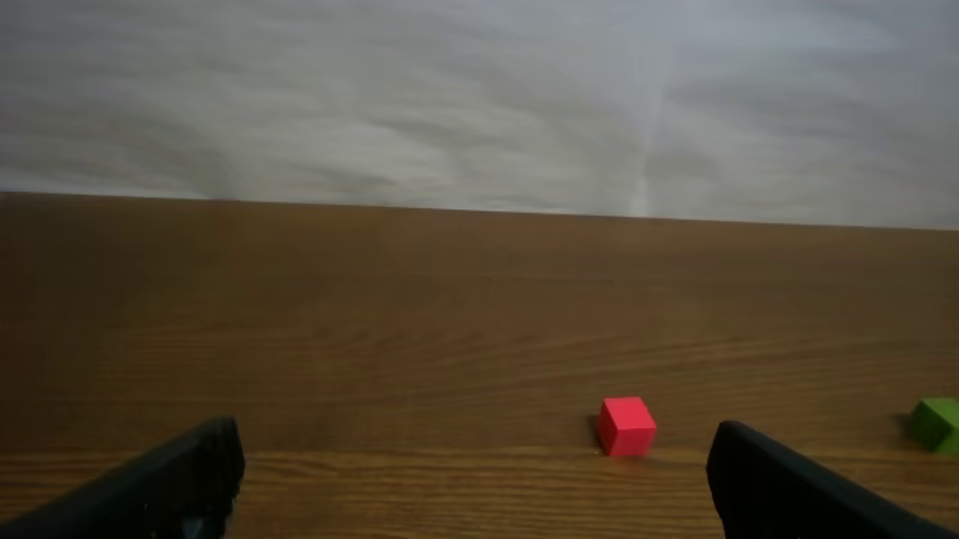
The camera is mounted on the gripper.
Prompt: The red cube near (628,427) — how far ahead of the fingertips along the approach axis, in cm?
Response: Approximately 16.0 centimetres.

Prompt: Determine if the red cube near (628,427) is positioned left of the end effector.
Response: no

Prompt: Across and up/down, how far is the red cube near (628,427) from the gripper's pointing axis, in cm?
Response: 8.8 centimetres right; 14.6 centimetres down.

